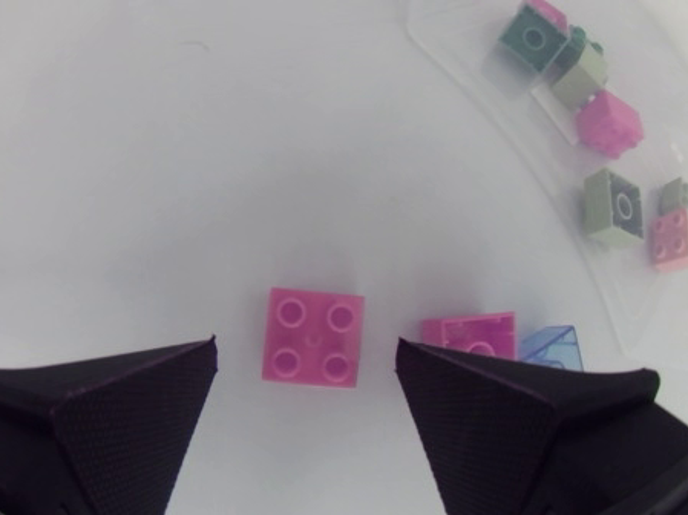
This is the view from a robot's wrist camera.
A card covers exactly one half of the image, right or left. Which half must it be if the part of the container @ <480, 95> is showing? Left.
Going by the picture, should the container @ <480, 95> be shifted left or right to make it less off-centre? Left.
